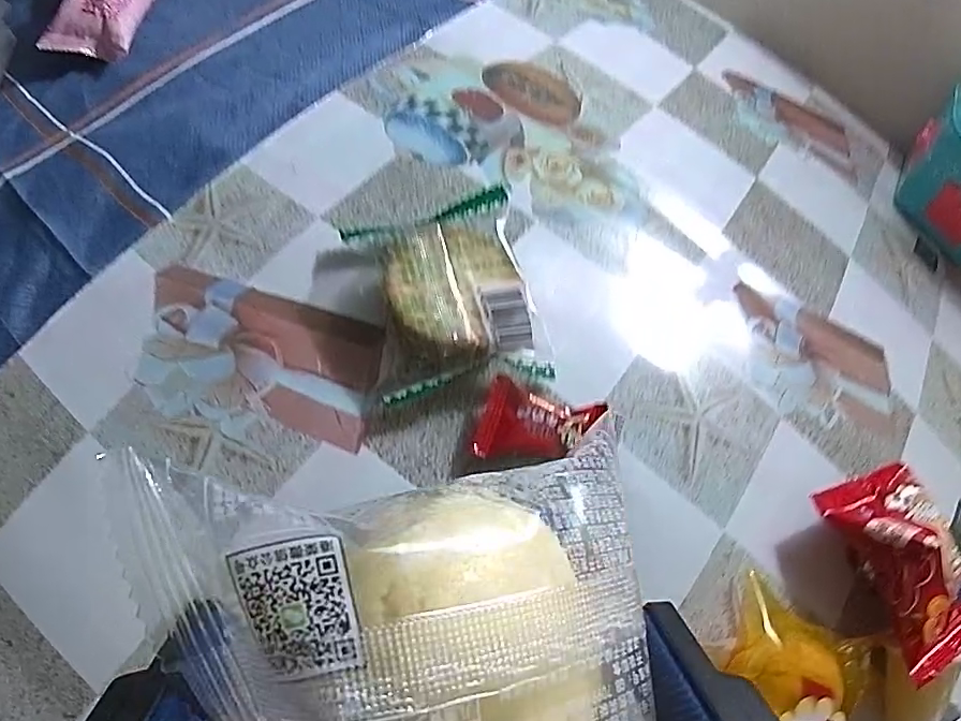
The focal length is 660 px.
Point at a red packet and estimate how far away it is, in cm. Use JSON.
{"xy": [515, 425], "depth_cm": 21.9}
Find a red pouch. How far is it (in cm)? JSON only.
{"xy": [885, 513], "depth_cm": 20.7}
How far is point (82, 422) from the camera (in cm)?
21.3
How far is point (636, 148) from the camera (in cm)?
29.2
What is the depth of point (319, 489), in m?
0.22
